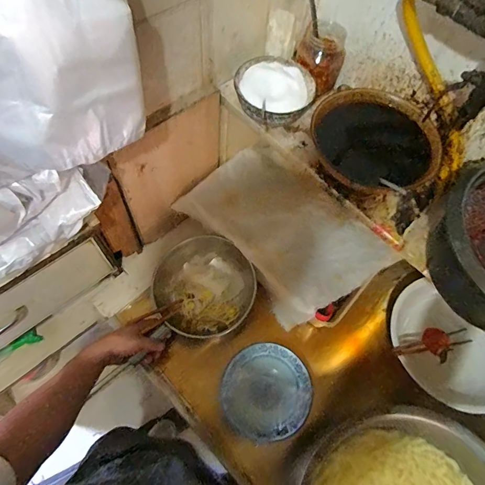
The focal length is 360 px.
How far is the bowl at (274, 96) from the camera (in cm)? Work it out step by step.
Edge pixels: (233, 87), (315, 87)
Physical span ≈ 14.8 cm
Apparent span = 315 − 233 = 82 px
Distance from the camera = focal length × physical span / apparent span = 360 × 14.8 / 82 = 65.0 cm
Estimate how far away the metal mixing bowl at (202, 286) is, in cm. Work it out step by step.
Edge pixels: (151, 287), (257, 287)
Physical span ≈ 23.1 cm
Apparent span = 257 − 151 = 106 px
Distance from the camera = focal length × physical span / apparent span = 360 × 23.1 / 106 = 78.5 cm
